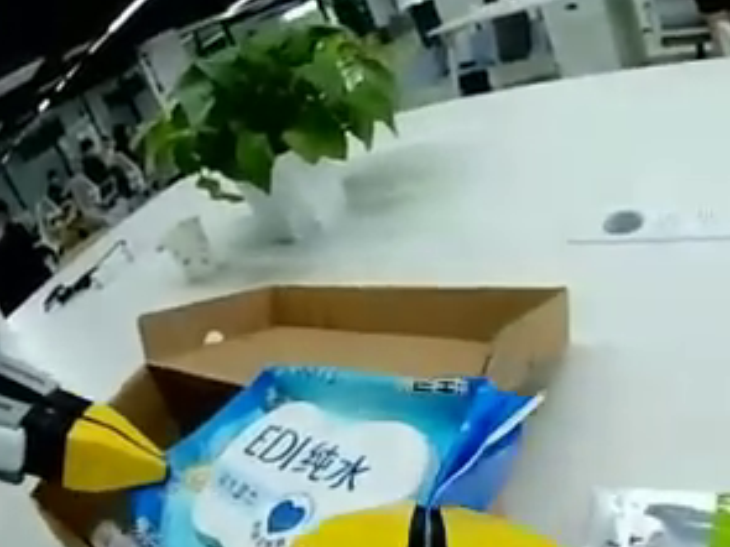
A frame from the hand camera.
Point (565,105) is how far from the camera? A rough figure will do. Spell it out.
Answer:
eighty-one centimetres
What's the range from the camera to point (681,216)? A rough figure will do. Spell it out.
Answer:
forty-two centimetres
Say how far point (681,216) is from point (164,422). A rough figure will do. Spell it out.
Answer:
forty-nine centimetres
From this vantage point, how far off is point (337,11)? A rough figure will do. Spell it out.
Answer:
five hundred forty-three centimetres
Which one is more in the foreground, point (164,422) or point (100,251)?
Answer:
point (164,422)
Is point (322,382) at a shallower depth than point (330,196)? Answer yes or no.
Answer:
yes
